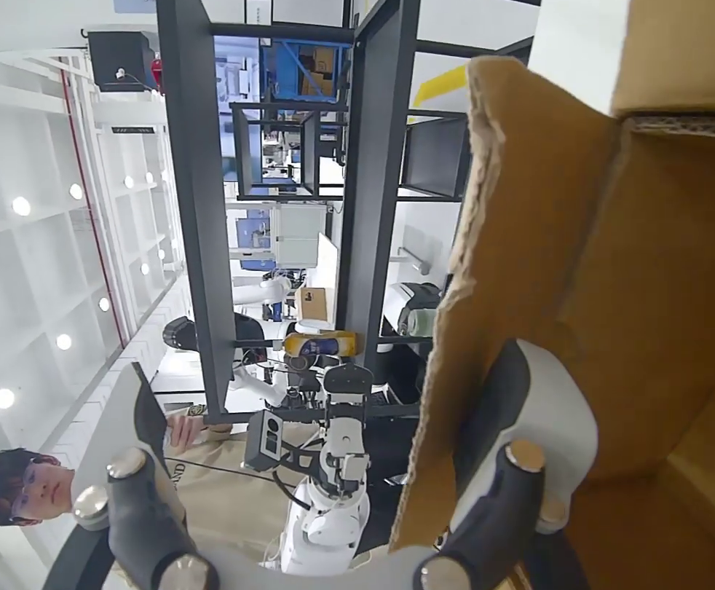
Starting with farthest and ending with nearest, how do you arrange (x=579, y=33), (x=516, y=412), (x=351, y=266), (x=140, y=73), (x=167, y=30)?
(x=140, y=73), (x=351, y=266), (x=167, y=30), (x=579, y=33), (x=516, y=412)

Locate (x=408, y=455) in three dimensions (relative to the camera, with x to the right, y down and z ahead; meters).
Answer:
(0.129, 0.430, 0.903)

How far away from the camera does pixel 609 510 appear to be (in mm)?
233

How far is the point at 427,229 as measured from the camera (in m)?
2.151

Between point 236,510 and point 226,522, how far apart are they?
0.116 ft

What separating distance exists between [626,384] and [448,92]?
2.100m

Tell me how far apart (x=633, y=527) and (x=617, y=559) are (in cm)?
3.0

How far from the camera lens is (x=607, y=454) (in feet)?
0.765

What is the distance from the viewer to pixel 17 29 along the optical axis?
286.3 cm

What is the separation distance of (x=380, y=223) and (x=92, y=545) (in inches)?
24.05

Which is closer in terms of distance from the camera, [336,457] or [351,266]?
[336,457]

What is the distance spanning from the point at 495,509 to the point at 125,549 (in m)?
0.072

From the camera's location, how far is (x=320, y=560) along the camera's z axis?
0.462 meters

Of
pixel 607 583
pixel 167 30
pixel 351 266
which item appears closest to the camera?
pixel 607 583

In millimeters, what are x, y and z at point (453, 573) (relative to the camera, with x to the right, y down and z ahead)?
(16, 47, 56)

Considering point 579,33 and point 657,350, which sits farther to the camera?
point 579,33

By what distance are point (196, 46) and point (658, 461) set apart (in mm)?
798

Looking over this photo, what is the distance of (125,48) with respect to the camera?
10.221 ft

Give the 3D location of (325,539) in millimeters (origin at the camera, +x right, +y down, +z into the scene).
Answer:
(-44, 335, 448)

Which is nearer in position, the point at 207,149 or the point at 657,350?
the point at 657,350

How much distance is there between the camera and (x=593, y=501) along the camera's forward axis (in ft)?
0.784

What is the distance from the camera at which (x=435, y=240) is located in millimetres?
2054

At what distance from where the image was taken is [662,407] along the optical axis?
22.1 cm
